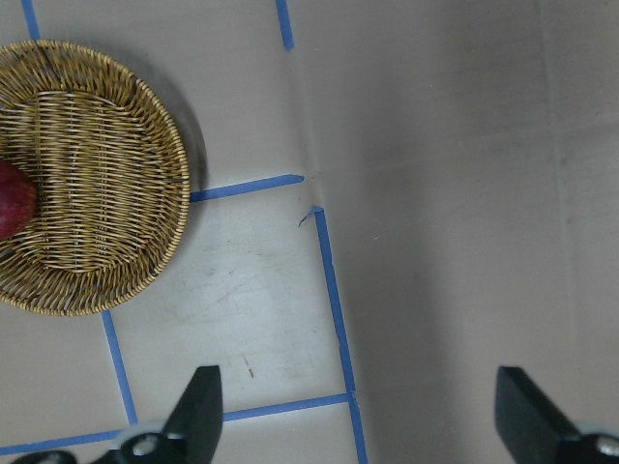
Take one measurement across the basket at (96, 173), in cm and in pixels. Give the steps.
True size: about 24.0 cm
Edge pixels: (95, 50), (95, 312)
Size in the image = 312 - 50 = 262 px
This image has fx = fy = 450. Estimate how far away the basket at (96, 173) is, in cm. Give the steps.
Distance = focal length * true size / size in the image = 450 * 24.0 / 262 = 41.2 cm
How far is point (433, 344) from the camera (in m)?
0.465
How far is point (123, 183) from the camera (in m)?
0.441
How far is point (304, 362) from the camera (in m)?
0.469
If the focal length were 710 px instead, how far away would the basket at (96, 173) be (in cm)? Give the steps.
Distance = focal length * true size / size in the image = 710 * 24.0 / 262 = 65.0 cm
